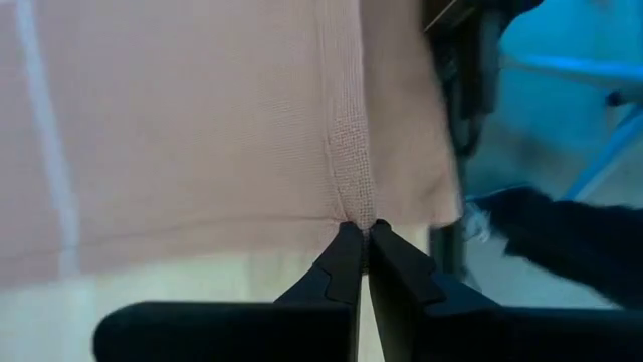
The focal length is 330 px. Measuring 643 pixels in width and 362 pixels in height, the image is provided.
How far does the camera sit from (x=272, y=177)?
0.174m

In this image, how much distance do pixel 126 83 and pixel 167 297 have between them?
11.8 cm

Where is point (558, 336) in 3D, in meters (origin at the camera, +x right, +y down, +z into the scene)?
(0.025, 0.016, 0.034)

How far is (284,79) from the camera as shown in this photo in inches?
6.66

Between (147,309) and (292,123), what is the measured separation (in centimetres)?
14.2

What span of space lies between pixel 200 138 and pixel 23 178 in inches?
3.83

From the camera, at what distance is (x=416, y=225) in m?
0.174

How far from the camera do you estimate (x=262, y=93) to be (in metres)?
0.171

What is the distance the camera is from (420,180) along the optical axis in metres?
0.172

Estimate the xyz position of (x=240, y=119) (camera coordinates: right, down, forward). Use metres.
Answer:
(-0.044, -0.034, 0.172)

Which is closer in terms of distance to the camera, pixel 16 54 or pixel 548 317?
pixel 548 317

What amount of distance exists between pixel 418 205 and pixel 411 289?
0.379 ft

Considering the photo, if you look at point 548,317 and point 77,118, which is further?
point 77,118

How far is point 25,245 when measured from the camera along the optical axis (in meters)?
0.175

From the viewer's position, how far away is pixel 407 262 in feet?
0.245

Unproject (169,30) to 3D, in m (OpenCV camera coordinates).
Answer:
(-0.081, -0.080, 0.168)

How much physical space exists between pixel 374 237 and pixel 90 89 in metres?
0.171

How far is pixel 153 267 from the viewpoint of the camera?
181mm

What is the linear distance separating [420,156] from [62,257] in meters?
0.203

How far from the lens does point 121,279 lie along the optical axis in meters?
0.181
